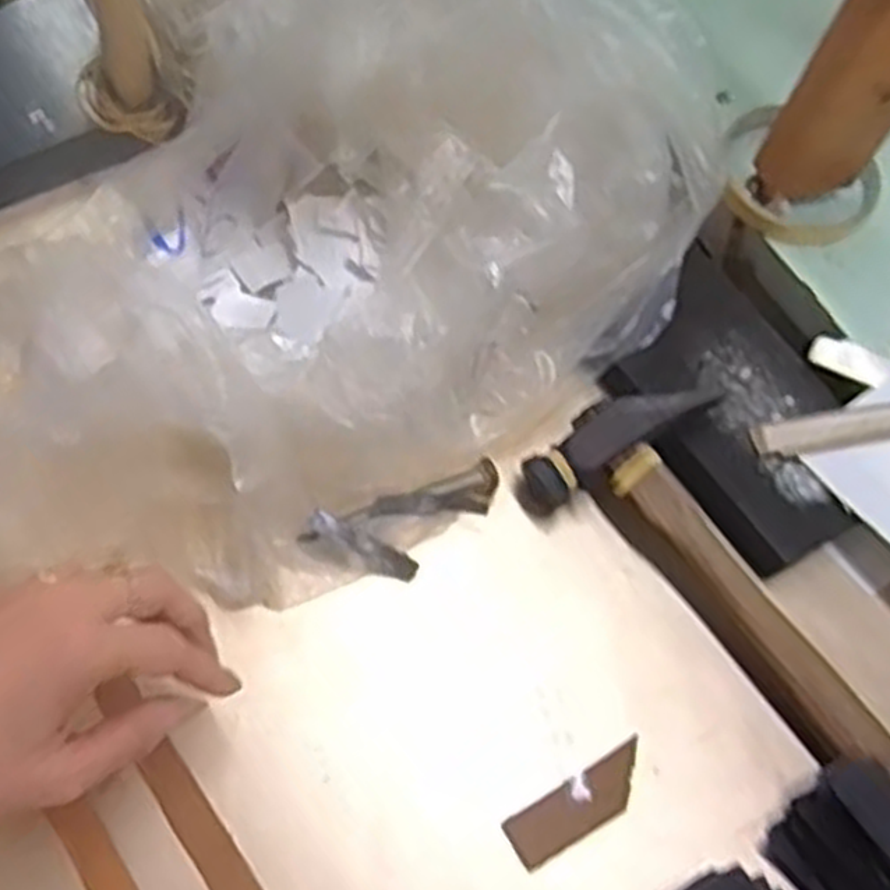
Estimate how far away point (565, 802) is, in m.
0.432
